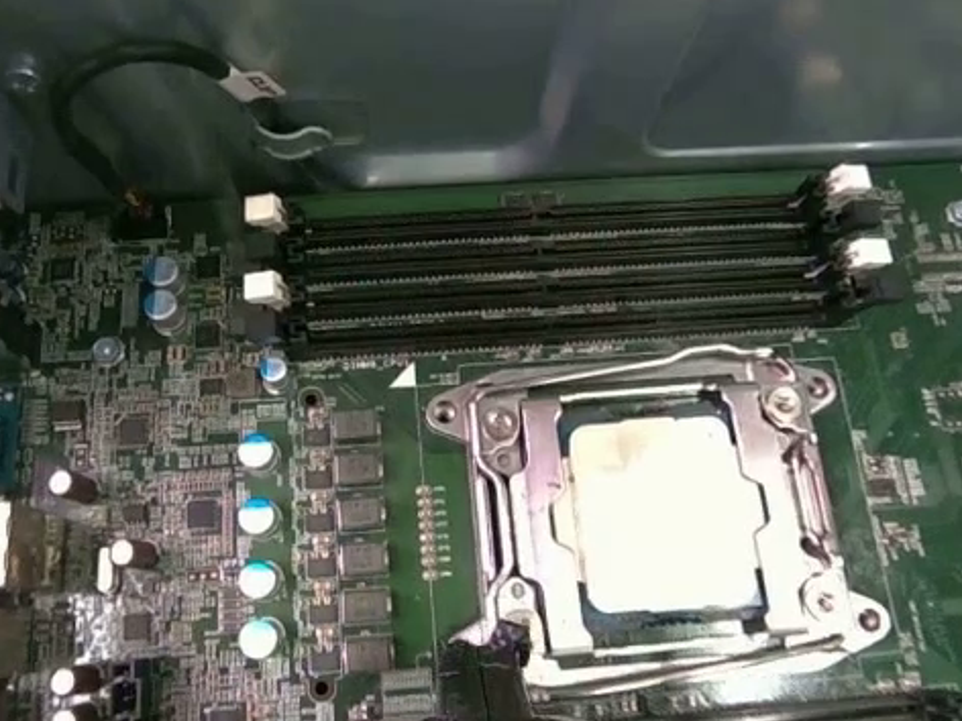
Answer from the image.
Q1. Give me the direct distance from the cpu near (x=671, y=510) to the socket near (x=484, y=455). (in millimetres) Leave out the unit.
A1. 45

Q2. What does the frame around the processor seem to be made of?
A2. It seems to be made of shiny metal.

Q3. the cpu near (x=671, y=510) broader than 90 mm
A3. no

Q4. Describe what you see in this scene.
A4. A computer motherboard sits inside a case, with a processor held in its socket towards the lower right. Above the processor is a row of long black memory slots with no modules in them. Small electronic components cover the left side, and a dark cable loops near the top left corner.

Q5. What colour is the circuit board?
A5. Green

